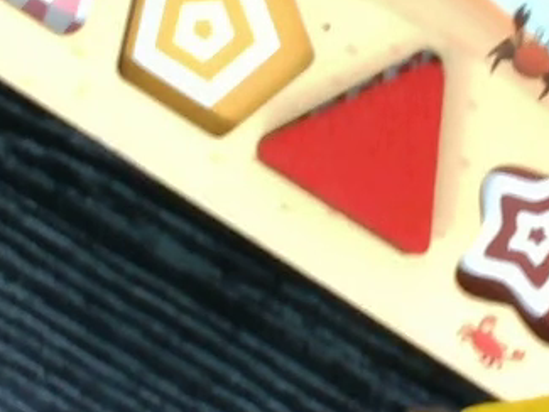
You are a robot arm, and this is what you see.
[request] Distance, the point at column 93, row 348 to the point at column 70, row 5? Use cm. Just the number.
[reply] 7.0
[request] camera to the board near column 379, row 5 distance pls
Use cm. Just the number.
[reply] 19.0
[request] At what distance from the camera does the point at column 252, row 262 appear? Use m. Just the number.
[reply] 0.203
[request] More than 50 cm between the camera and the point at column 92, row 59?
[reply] No
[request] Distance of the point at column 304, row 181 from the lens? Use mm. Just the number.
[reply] 194
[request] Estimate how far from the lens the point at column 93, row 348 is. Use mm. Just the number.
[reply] 209
